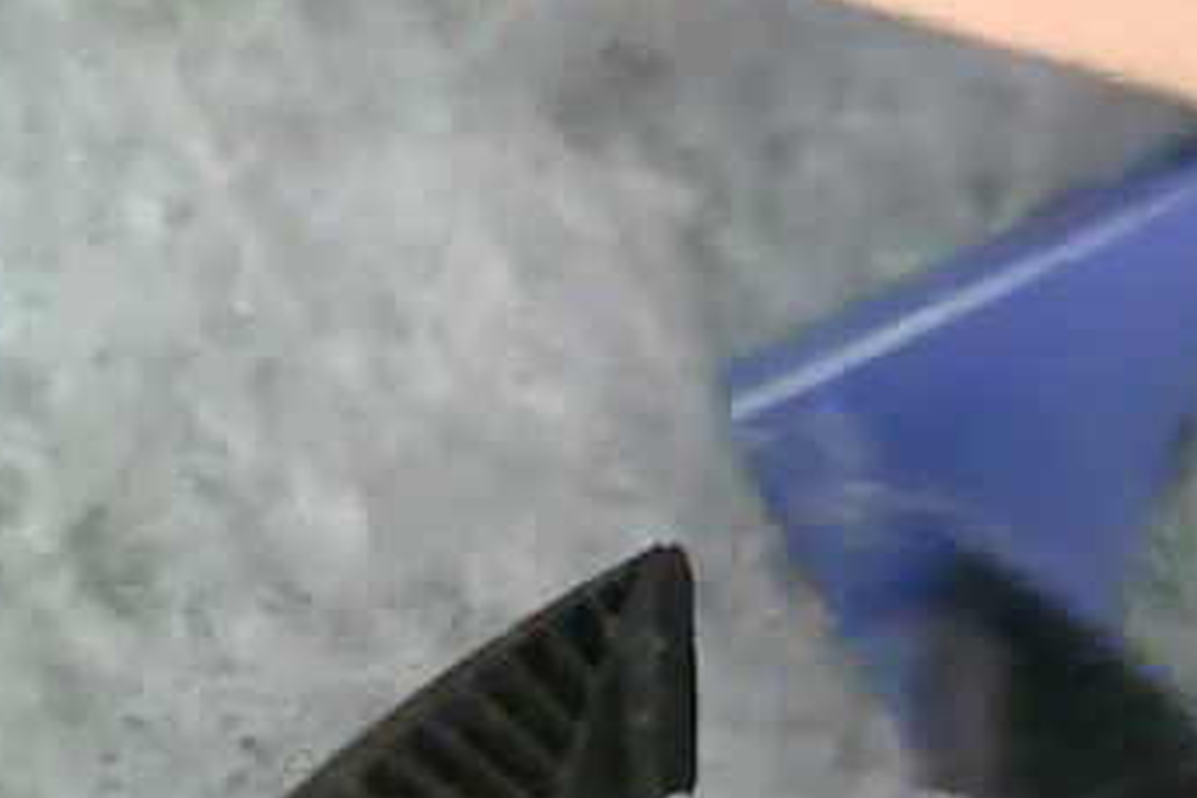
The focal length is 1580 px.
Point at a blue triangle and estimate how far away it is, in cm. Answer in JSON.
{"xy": [992, 411], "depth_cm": 12.2}
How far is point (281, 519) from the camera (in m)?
0.133
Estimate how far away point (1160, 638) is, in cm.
13.9
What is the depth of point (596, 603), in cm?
11.8
